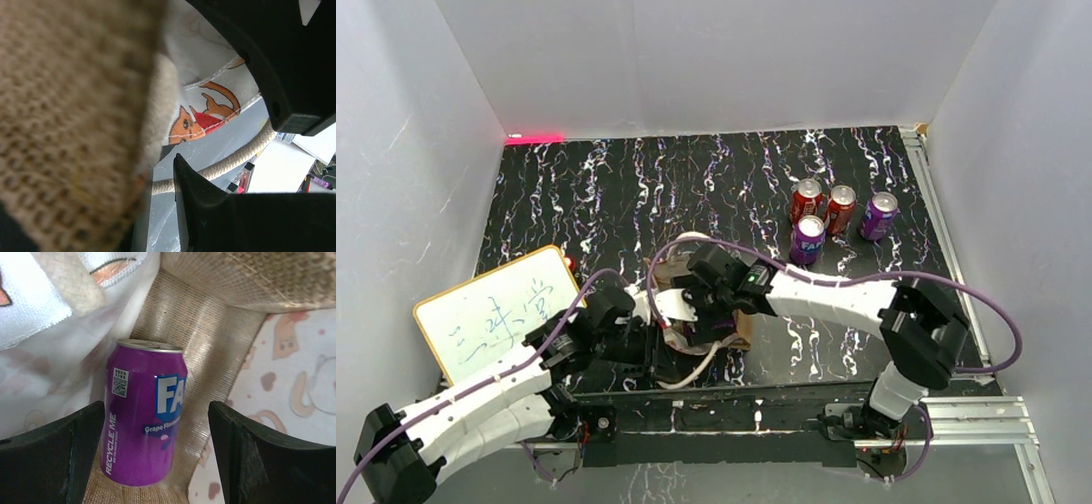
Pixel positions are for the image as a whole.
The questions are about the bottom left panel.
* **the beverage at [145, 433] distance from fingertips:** 2.4 cm
